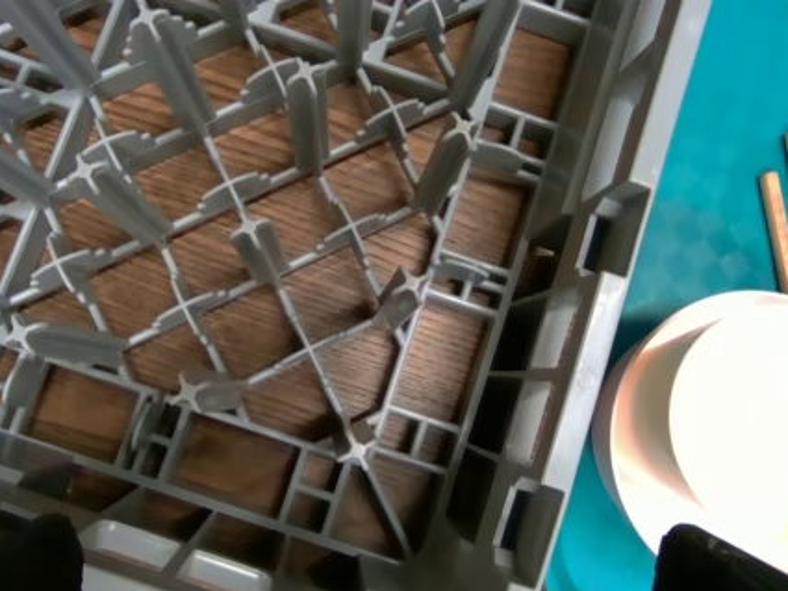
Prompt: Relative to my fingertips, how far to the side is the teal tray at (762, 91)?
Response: Right 192 millimeters.

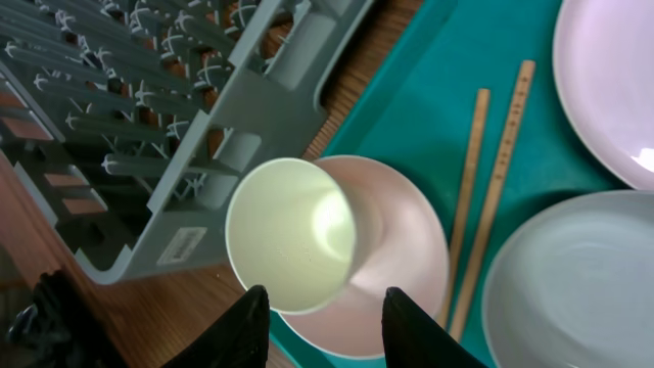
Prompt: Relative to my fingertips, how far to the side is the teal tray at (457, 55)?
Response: Right 86 millimeters.

